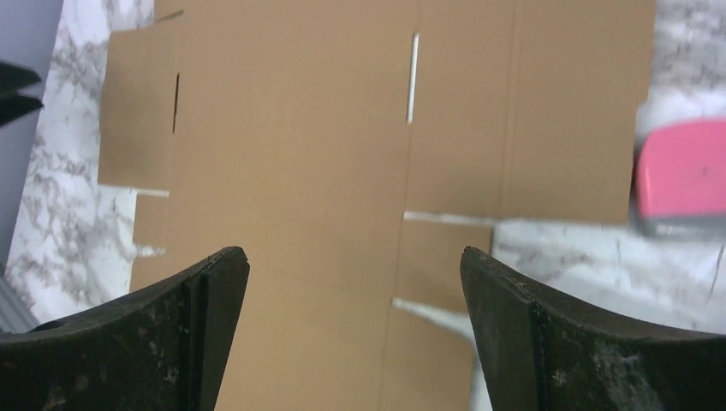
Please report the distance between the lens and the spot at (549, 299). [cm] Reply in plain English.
The range from the camera to the spot at (549, 299) is 8.9 centimeters.

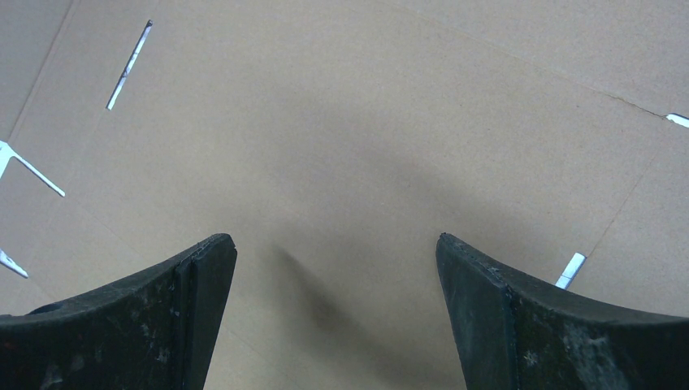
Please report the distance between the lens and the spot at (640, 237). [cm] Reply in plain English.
The range from the camera to the spot at (640, 237) is 13.2 centimeters.

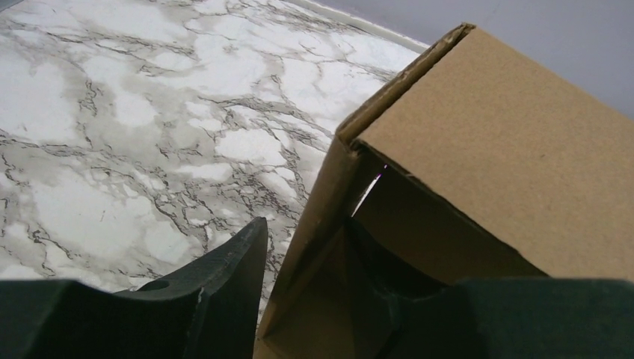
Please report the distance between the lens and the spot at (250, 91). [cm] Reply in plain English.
The range from the camera to the spot at (250, 91) is 31.3 centimeters.

